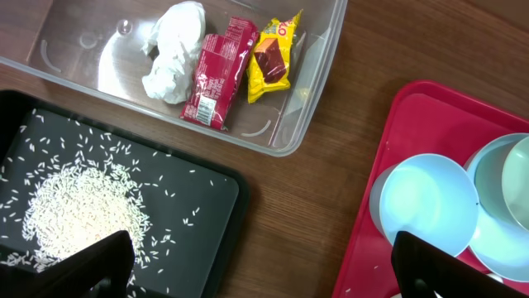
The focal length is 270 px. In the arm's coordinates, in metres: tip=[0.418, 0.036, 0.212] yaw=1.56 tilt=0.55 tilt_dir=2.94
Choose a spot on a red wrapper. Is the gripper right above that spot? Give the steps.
Red wrapper: pixel (226, 50)
Where the gripper would land: (242, 194)
Offset right in the picture ≈ -0.020 m
Offset up in the picture ≈ 0.147 m
Picture right, in the arm's axes = (cos(yaw), sin(yaw)) = (cos(1.56), sin(1.56)) = (0.011, 1.000)
Picture up, in the arm's axes = (-sin(yaw), cos(yaw)) = (-1.000, 0.011)
Move = offset right × picture right + offset up × picture up = -0.020 × (0.011, 1.000) + 0.147 × (-1.000, 0.011) = (-0.147, -0.018) m
Target = tip + move = (0.418, 0.036) + (-0.147, -0.018) = (0.271, 0.018) m
Distance to move = √((-0.147)² + (-0.018)²) = 0.148 m
Lined up (within 0.02 m)? 0.148 ≥ 0.02, so no
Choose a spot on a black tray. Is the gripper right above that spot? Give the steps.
Black tray: pixel (195, 282)
Where the gripper would land: (242, 194)
Offset right in the picture ≈ -0.050 m
Offset up in the picture ≈ -0.098 m
Picture right, in the arm's axes = (cos(yaw), sin(yaw)) = (cos(1.56), sin(1.56)) = (0.011, 1.000)
Picture up, in the arm's axes = (-sin(yaw), cos(yaw)) = (-1.000, 0.011)
Move = offset right × picture right + offset up × picture up = -0.050 × (0.011, 1.000) + (-0.098) × (-1.000, 0.011) = (0.097, -0.051) m
Target = tip + move = (0.418, 0.036) + (0.097, -0.051) = (0.515, -0.015) m
Distance to move = √(0.097² + (-0.051)²) = 0.110 m
Lined up (within 0.02 m)? 0.110 ≥ 0.02, so no
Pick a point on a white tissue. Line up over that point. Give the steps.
White tissue: pixel (178, 29)
Where the gripper would land: (242, 194)
Offset right in the picture ≈ -0.068 m
Offset up in the picture ≈ 0.168 m
Picture right, in the arm's axes = (cos(yaw), sin(yaw)) = (cos(1.56), sin(1.56)) = (0.011, 1.000)
Picture up, in the arm's axes = (-sin(yaw), cos(yaw)) = (-1.000, 0.011)
Move = offset right × picture right + offset up × picture up = -0.068 × (0.011, 1.000) + 0.168 × (-1.000, 0.011) = (-0.169, -0.066) m
Target = tip + move = (0.418, 0.036) + (-0.169, -0.066) = (0.249, -0.030) m
Distance to move = √((-0.169)² + (-0.066)²) = 0.181 m
Lined up already (within 0.02 m)? 0.181 ≥ 0.02, so no
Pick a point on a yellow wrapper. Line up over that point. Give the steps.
Yellow wrapper: pixel (269, 66)
Where the gripper would land: (242, 194)
Offset right in the picture ≈ 0.025 m
Offset up in the picture ≈ 0.137 m
Picture right, in the arm's axes = (cos(yaw), sin(yaw)) = (cos(1.56), sin(1.56)) = (0.011, 1.000)
Picture up, in the arm's axes = (-sin(yaw), cos(yaw)) = (-1.000, 0.011)
Move = offset right × picture right + offset up × picture up = 0.025 × (0.011, 1.000) + 0.137 × (-1.000, 0.011) = (-0.137, 0.027) m
Target = tip + move = (0.418, 0.036) + (-0.137, 0.027) = (0.281, 0.063) m
Distance to move = √((-0.137)² + 0.027²) = 0.140 m
Lined up already (within 0.02 m)? 0.140 ≥ 0.02, so no
